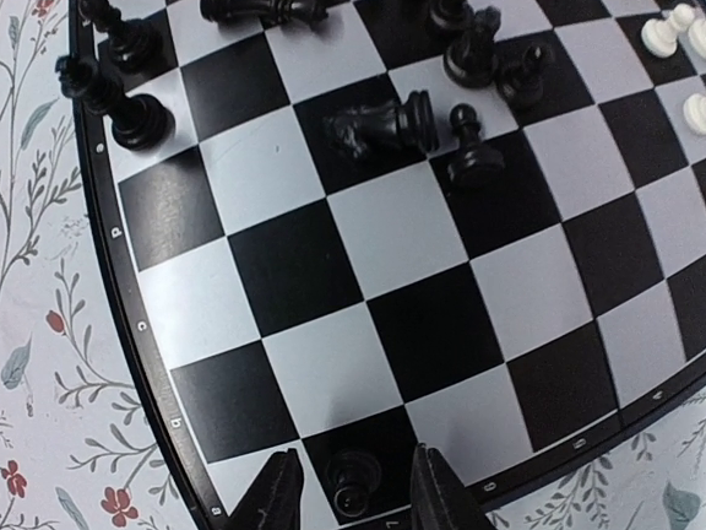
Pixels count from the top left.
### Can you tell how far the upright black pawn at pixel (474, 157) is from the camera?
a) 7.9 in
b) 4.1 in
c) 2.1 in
b

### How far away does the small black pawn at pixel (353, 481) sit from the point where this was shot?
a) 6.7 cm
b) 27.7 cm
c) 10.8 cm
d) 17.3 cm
c

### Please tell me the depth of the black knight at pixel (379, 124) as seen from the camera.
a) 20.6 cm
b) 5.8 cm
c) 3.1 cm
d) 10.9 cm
d

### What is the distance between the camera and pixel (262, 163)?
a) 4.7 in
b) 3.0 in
a

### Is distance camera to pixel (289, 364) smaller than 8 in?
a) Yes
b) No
a

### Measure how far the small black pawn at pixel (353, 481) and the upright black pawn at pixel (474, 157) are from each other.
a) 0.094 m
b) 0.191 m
a

